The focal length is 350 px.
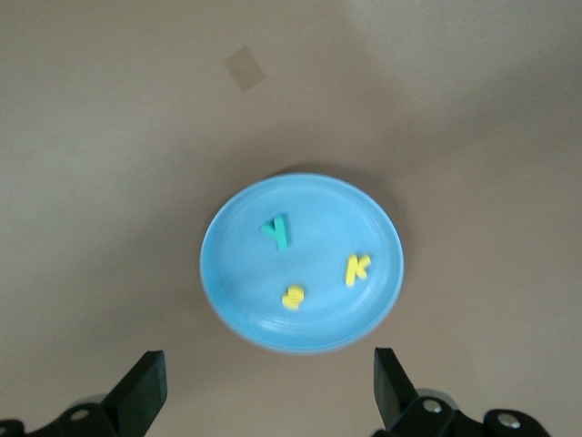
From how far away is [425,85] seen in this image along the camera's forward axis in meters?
0.298

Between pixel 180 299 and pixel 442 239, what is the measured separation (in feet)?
0.934

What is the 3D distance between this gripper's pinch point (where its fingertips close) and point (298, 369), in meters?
0.284

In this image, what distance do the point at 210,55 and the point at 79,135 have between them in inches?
5.63

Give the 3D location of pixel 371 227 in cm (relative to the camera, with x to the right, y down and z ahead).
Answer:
(7.5, 0.4, 33.9)

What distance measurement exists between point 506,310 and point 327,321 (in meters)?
0.196

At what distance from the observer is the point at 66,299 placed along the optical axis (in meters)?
0.392

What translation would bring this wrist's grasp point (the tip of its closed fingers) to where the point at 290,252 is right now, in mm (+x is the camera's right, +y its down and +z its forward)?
(7, -32, 194)

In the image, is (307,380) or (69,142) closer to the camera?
(69,142)

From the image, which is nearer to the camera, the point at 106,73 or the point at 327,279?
the point at 106,73

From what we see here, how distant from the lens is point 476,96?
30.0cm

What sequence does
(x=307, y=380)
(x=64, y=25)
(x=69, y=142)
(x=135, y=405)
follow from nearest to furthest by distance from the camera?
(x=135, y=405) → (x=64, y=25) → (x=69, y=142) → (x=307, y=380)

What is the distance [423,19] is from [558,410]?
0.484 metres

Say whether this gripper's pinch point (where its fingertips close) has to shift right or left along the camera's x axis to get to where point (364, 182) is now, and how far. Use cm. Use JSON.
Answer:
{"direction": "right", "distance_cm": 7.7}

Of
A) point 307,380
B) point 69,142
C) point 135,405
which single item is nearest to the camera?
point 135,405

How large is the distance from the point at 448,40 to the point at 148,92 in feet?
0.840

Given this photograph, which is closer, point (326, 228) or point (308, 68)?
point (308, 68)

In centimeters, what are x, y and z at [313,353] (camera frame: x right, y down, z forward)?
(2.3, 15.4, 41.4)

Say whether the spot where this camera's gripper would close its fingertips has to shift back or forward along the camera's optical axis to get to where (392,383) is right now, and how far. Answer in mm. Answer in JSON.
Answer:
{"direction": "back", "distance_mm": 44}

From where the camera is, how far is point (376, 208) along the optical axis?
0.320 metres

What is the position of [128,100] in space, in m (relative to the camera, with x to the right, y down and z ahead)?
(-0.145, -0.107, 0.308)

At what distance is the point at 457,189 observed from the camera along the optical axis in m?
0.333

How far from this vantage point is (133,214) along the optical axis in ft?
1.150

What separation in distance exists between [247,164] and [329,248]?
0.380 ft

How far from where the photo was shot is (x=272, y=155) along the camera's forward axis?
12.77 inches

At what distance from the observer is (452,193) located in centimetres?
33.4

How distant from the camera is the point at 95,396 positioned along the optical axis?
0.448m
